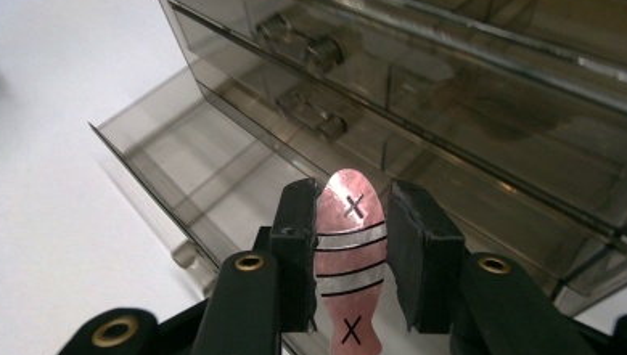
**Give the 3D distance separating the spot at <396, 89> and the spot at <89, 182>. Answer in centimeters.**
19.7 centimeters

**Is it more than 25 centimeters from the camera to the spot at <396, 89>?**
no

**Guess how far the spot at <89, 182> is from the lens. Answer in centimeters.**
21.4 centimeters

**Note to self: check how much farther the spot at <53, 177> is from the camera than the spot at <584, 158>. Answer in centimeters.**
14.1 centimeters

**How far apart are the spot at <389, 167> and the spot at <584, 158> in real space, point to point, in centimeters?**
6.8 centimeters

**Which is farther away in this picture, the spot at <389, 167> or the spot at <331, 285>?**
the spot at <389, 167>

